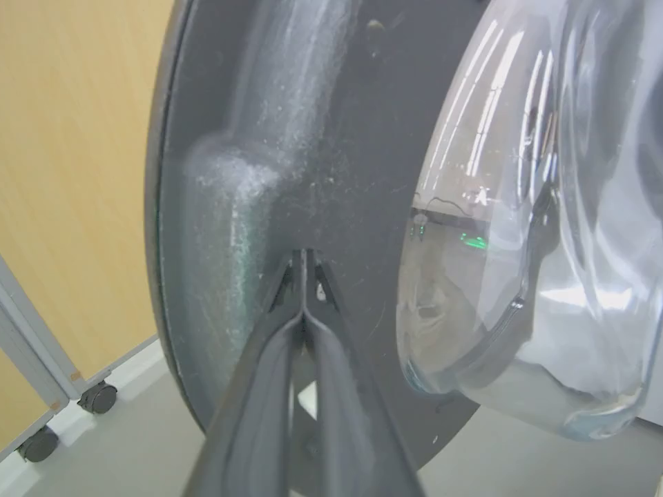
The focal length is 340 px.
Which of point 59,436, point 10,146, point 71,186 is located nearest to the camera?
point 10,146

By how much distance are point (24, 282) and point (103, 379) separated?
1.029 feet

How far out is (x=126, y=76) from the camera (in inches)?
21.21

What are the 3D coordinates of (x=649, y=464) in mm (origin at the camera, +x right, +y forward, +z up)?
(473, 498, -322)

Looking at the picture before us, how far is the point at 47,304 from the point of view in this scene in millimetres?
539

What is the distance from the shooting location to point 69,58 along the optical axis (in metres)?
0.472

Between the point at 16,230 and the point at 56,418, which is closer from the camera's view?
the point at 16,230

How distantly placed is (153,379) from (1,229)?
455mm

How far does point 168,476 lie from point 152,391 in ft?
0.715

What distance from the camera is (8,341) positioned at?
50.4cm

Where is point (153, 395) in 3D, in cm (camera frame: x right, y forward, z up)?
(-39.3, 71.9, -32.7)

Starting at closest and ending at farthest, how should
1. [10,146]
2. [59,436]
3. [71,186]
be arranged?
[10,146]
[71,186]
[59,436]

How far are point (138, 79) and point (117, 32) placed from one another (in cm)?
7.6

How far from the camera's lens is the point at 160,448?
2.013 feet

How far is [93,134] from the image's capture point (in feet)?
1.729

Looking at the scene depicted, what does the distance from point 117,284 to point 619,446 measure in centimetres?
90.2

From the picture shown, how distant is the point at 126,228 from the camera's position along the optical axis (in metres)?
0.609

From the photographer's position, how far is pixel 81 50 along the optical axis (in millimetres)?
480

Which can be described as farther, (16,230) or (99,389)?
(99,389)

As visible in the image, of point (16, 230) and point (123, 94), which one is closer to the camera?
point (16, 230)

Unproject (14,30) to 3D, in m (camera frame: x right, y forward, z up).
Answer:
(-0.443, 0.410, 0.307)

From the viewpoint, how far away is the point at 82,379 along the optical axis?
2.027 ft
